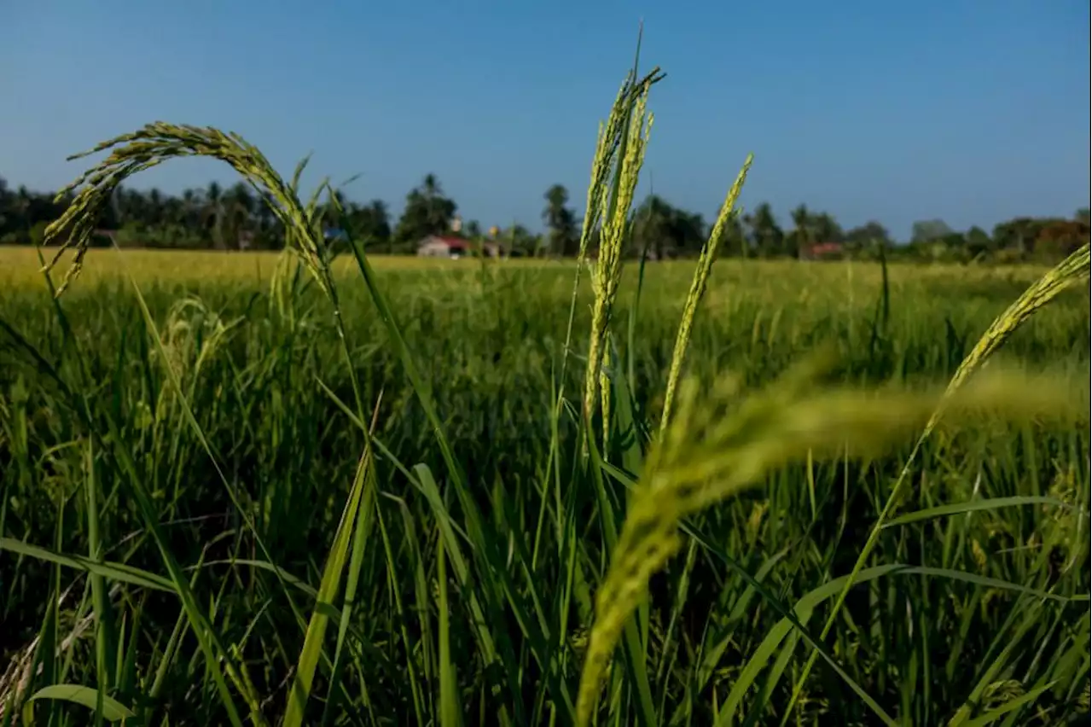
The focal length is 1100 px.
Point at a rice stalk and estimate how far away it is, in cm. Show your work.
Location: (614, 242)
Edges: (588, 419), (647, 85)
Apparent size = sqrt((647 - 588)^2 + (419 - 85)^2) = 339 px
Physical size ≈ 22.0 cm
Depth = focal length * physical size / apparent size = 1100 * 22.0 / 339 = 71.4 cm
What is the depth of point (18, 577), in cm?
76.5
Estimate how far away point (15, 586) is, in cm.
76.6
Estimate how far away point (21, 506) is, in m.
0.784
